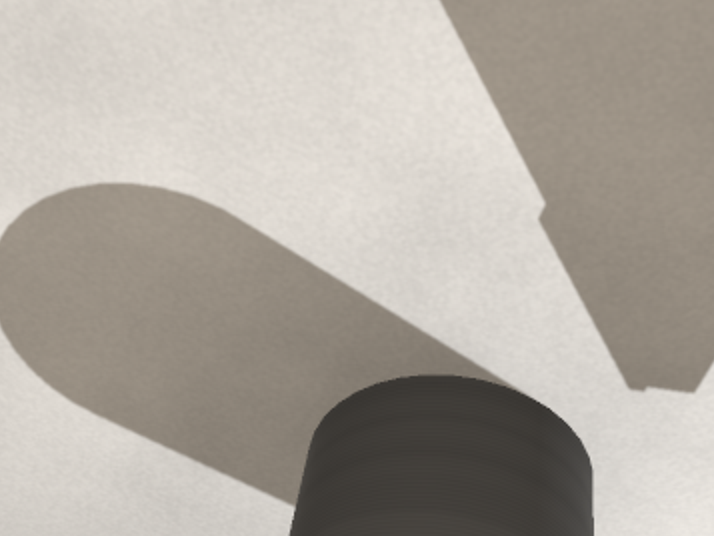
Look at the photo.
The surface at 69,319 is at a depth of 146 mm.
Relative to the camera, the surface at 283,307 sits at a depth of 139 mm.
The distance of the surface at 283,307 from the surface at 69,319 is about 27 mm.
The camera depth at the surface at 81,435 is 159 mm.
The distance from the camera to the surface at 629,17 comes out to 111 mm.
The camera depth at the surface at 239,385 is 149 mm.
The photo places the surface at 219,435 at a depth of 155 mm.
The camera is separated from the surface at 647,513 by 153 mm.
